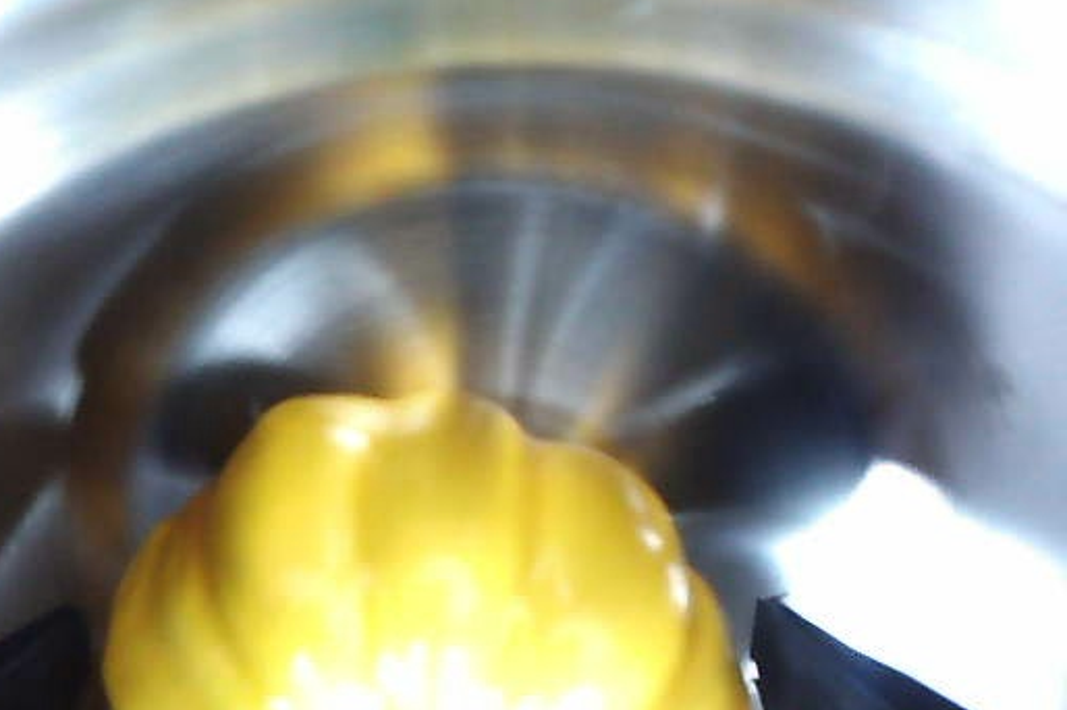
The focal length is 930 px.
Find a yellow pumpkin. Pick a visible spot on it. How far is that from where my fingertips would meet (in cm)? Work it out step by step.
Where the fingertips would meet: at (426, 635), depth ≈ 12.3 cm
Yellow pumpkin: at (424, 603), depth ≈ 8.6 cm
Ahead = object depth − fingertip depth = 8.6 − 12.3 = -3.7 cm
Right of the fingertips ≈ -0.1 cm
Down from the fingertips ≈ -1.2 cm
Distance = √(ahead² + right² + down²) = √((-3.7)² + (-0.1)² + (-1.2)²) = 3.9 cm
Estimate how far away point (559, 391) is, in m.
0.124
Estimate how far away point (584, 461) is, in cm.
9.8
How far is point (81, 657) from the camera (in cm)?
12.1
